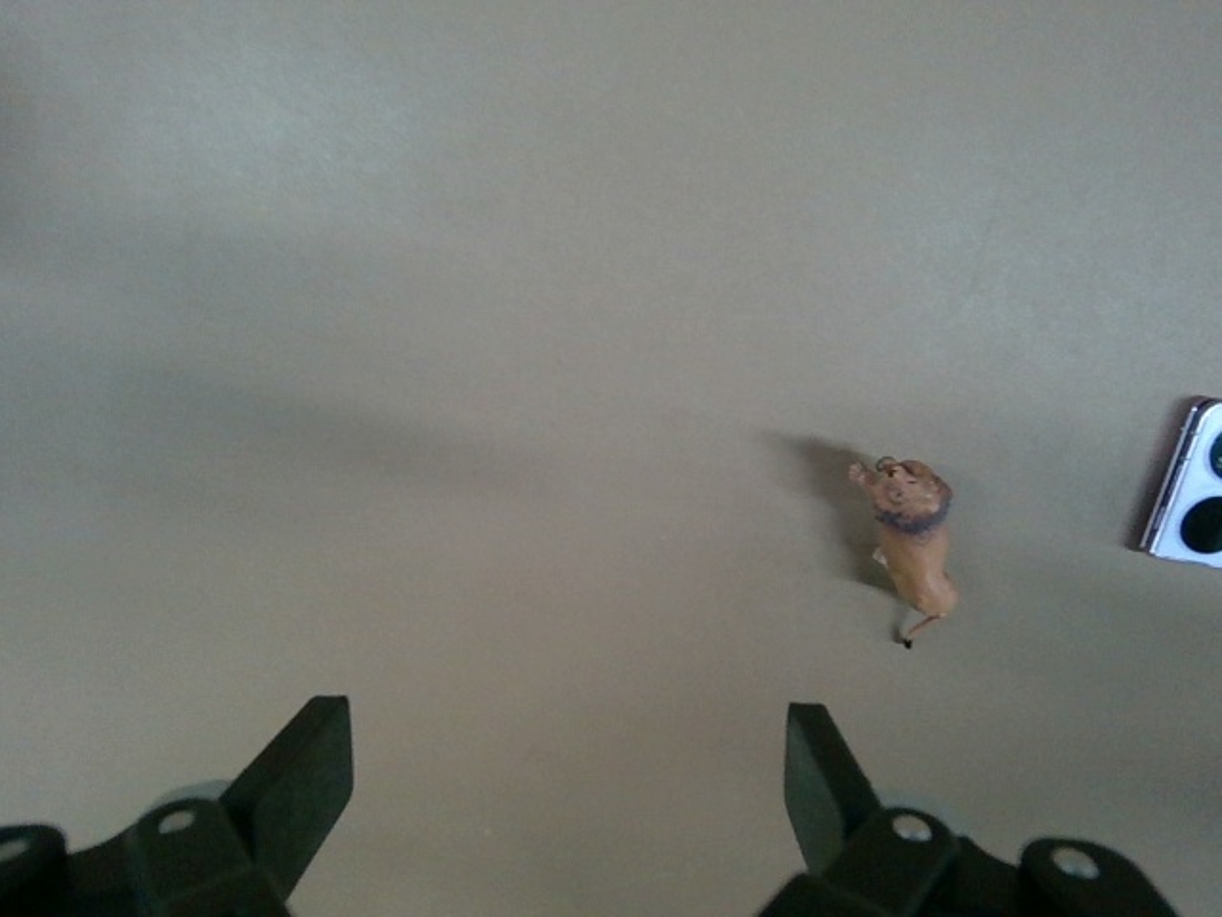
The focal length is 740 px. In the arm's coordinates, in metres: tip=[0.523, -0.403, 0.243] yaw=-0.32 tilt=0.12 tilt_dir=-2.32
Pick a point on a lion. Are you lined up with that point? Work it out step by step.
Lion: at (909, 495)
Where the gripper would land: (621, 490)
Gap right in the picture ≈ 0.130 m
Gap up in the picture ≈ 0.014 m
Picture right, in the arm's axes = (cos(yaw), sin(yaw)) = (cos(-0.32), sin(-0.32)) = (0.949, -0.315)
Picture up, in the arm's axes = (-sin(yaw), cos(yaw)) = (0.315, 0.949)
Move = gap right × picture right + gap up × picture up = 0.130 × (0.949, -0.315) + 0.014 × (0.315, 0.949) = (0.128, -0.028) m
Goal = tip + move = (0.523, -0.403) + (0.128, -0.028) = (0.651, -0.431) m
Distance to move = √(0.128² + (-0.028)²) = 0.131 m
Lined up (within 0.02 m)? 0.131 ≥ 0.02, so no
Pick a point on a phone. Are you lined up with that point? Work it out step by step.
Phone: at (1186, 520)
Where the gripper would land: (621, 490)
Gap right in the picture ≈ 0.294 m
Gap up in the picture ≈ -0.016 m
Picture right, in the arm's axes = (cos(yaw), sin(yaw)) = (cos(-0.32), sin(-0.32)) = (0.949, -0.315)
Picture up, in the arm's axes = (-sin(yaw), cos(yaw)) = (0.315, 0.949)
Move = gap right × picture right + gap up × picture up = 0.294 × (0.949, -0.315) + (-0.016) × (0.315, 0.949) = (0.274, -0.108) m
Goal = tip + move = (0.523, -0.403) + (0.274, -0.108) = (0.797, -0.511) m
Distance to move = √(0.274² + (-0.108)²) = 0.295 m
Lined up (within 0.02 m)? 0.295 ≥ 0.02, so no
